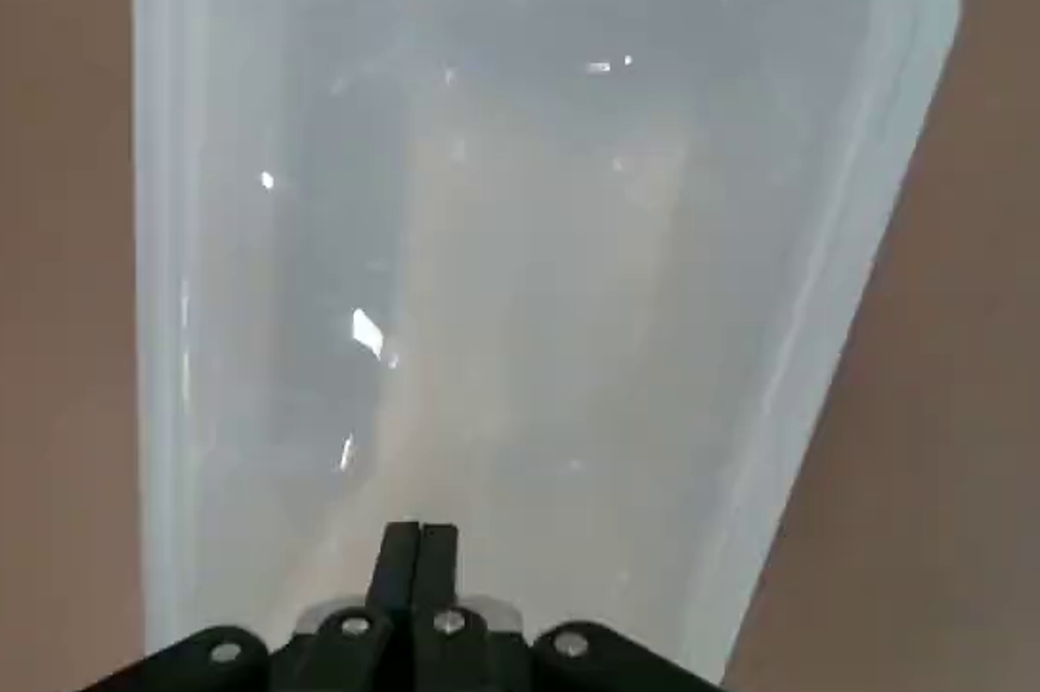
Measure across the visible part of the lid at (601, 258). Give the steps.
True size ≈ 27.5 cm
Edges: (136, 258), (872, 258)
Size in pixels = 872 − 136 = 736 px
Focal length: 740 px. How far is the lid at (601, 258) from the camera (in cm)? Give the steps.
Distance from the camera = focal length × true size / size in pixels = 740 × 27.5 / 736 = 27.6 cm
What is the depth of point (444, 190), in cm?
25.6
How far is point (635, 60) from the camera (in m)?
0.238
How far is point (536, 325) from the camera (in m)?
0.271
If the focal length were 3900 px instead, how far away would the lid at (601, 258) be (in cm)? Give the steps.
Distance from the camera = focal length × true size / size in pixels = 3900 × 27.5 / 736 = 145.7 cm
